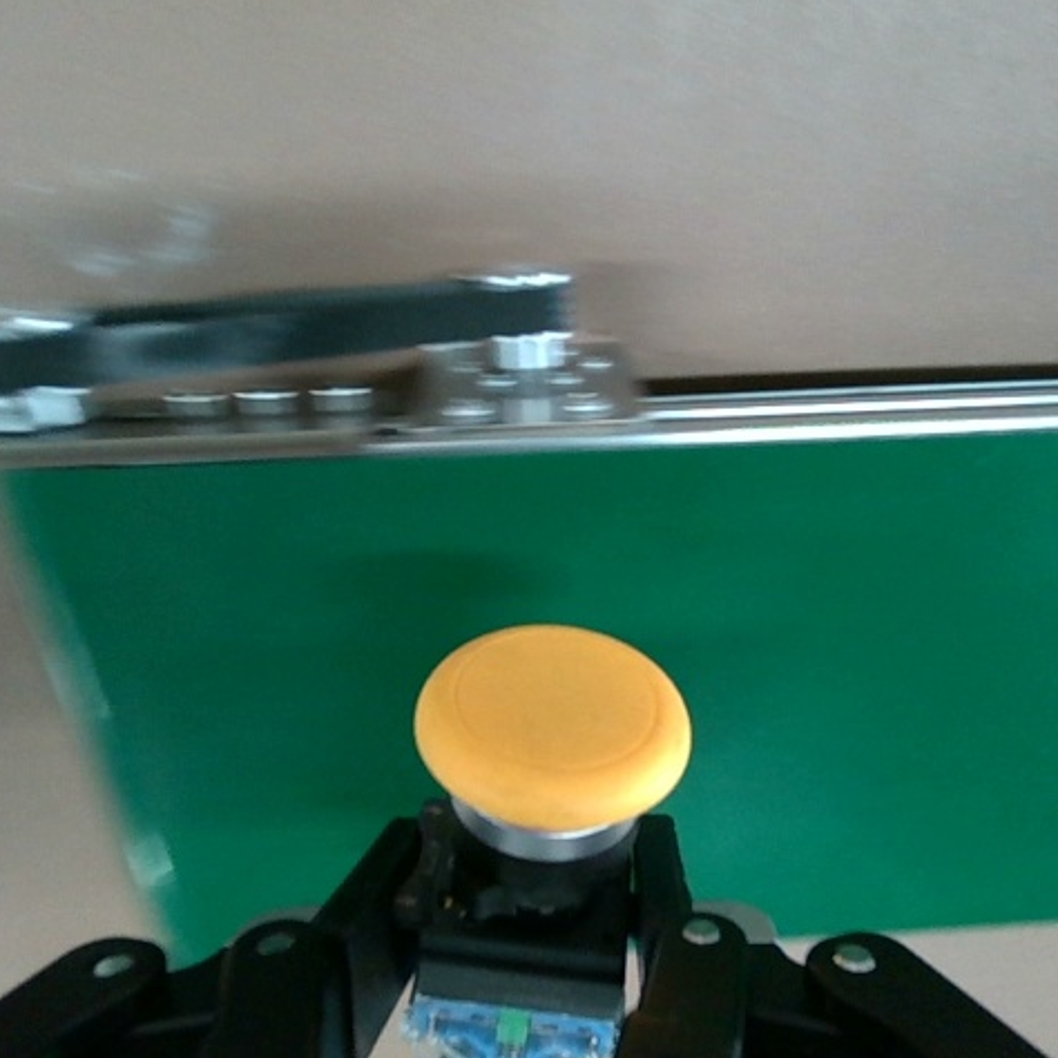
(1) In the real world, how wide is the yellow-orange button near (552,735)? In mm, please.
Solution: 36 millimeters
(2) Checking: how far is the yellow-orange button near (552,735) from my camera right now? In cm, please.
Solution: 11.9 centimeters
